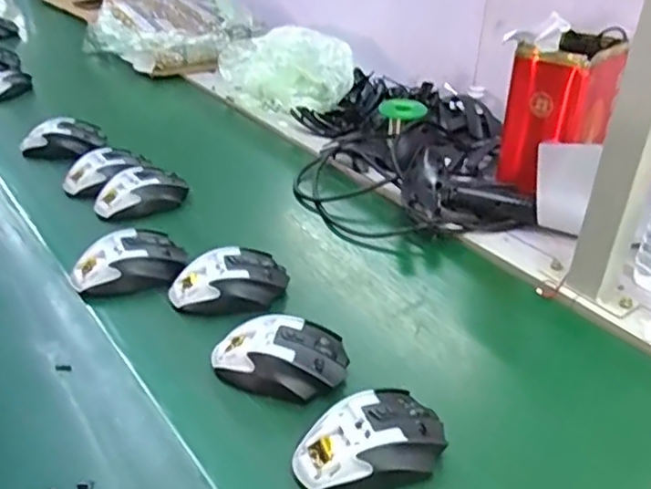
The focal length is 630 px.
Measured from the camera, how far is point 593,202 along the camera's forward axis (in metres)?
0.608

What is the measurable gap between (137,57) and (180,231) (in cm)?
57.8

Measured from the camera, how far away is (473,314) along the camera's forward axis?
29.89 inches

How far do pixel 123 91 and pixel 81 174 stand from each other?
0.510 meters

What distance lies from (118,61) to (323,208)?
0.746m

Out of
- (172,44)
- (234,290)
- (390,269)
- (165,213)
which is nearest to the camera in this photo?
(234,290)

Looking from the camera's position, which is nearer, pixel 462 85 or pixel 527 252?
pixel 527 252

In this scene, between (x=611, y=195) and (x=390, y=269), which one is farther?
(x=390, y=269)

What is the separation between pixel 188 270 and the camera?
0.639 meters

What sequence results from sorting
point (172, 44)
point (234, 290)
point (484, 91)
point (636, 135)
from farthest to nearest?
point (172, 44)
point (484, 91)
point (234, 290)
point (636, 135)

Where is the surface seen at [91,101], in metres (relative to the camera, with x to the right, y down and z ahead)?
(-0.462, -0.282, 1.246)

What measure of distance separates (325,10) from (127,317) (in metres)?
0.825

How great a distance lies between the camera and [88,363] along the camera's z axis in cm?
54.9

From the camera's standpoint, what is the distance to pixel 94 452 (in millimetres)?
461

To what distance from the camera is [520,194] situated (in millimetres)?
767

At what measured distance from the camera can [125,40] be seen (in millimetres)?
1239

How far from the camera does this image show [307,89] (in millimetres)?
1067

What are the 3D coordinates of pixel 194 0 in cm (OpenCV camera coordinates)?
(-29.6, -55.2, 142.8)

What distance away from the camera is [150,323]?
623 mm

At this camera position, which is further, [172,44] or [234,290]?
[172,44]

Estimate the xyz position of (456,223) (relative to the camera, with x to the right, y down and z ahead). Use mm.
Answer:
(156, -26, 755)

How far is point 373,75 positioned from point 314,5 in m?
0.262

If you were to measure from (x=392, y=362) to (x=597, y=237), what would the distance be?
0.238m
